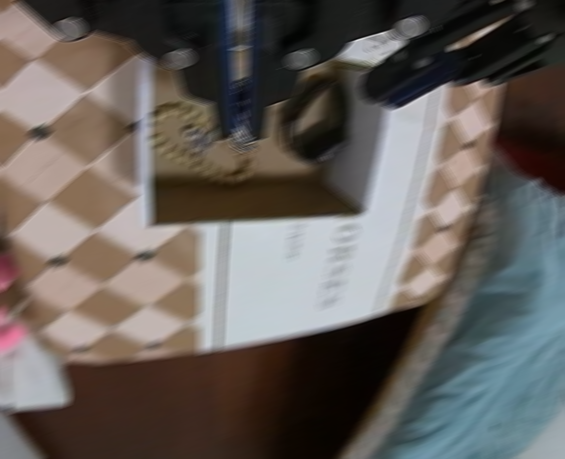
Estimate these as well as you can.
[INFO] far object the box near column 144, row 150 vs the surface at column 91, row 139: surface at column 91, row 139
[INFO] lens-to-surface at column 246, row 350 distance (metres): 1.10
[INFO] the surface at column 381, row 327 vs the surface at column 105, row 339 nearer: surface at column 105, row 339
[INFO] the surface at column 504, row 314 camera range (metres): 0.51
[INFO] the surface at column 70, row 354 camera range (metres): 0.33
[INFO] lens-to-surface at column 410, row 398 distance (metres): 0.74
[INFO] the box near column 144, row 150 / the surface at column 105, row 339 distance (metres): 0.24
